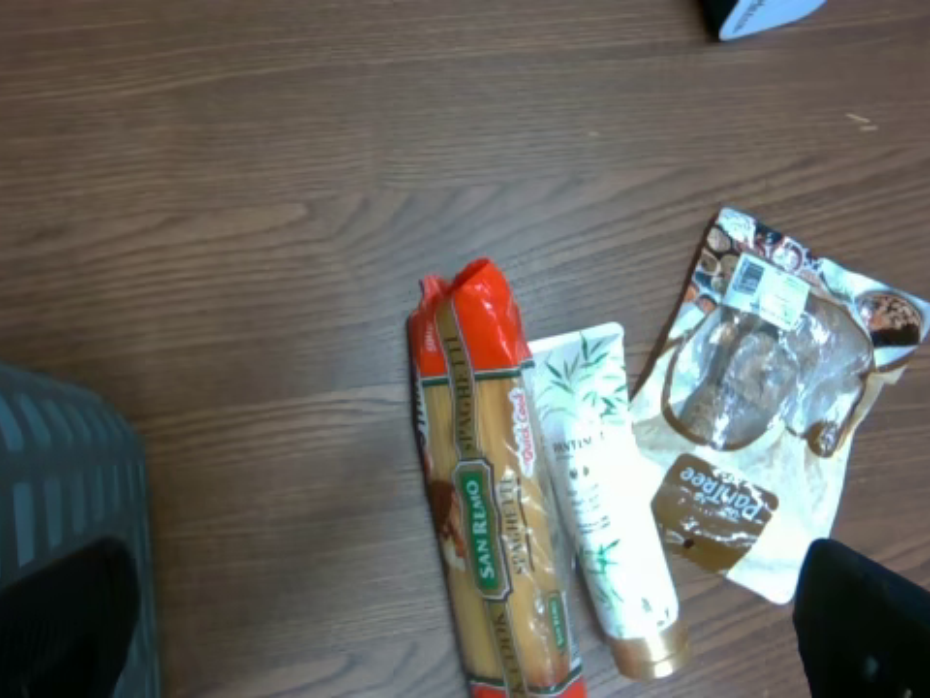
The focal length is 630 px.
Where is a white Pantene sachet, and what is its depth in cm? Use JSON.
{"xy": [578, 384], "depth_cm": 37.9}
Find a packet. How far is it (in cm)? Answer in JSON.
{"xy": [793, 338], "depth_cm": 42.2}
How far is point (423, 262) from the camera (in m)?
0.405
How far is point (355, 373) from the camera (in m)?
0.394
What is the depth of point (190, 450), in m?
0.376
